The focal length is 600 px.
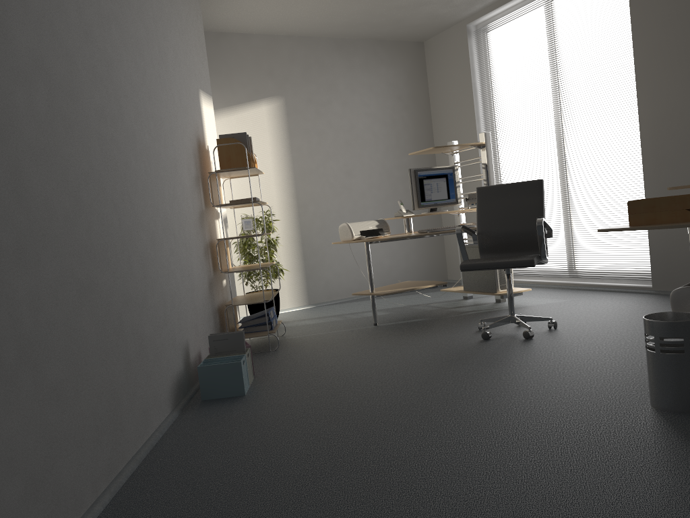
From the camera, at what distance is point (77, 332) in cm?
210

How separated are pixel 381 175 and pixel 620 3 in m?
2.99

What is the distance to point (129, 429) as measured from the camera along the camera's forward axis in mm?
2482

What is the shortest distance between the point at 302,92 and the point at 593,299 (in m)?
3.71

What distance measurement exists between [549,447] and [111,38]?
2611 mm

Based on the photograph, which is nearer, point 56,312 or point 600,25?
point 56,312

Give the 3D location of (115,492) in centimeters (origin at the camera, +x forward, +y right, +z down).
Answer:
(221, -85, 86)

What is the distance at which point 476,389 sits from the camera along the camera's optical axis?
2.97 metres

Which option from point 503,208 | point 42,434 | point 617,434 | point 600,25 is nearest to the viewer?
point 42,434

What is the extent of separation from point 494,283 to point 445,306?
2.03ft

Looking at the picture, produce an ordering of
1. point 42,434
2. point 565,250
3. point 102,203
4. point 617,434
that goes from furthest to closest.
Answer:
point 565,250 → point 102,203 → point 617,434 → point 42,434

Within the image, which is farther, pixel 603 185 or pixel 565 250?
pixel 565 250

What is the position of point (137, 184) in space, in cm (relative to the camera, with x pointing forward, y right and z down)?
(296, -103, -37)

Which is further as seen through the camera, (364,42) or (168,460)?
(364,42)

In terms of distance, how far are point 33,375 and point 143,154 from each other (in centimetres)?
161

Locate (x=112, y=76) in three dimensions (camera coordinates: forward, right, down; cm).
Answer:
(277, -108, -84)

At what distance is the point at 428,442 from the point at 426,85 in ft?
19.2

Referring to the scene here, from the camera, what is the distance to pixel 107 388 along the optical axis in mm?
2311

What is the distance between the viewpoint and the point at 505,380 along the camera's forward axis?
3.07m

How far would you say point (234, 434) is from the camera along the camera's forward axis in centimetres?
272

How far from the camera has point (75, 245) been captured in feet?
7.11

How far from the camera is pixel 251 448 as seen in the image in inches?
98.7

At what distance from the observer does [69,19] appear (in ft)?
7.72
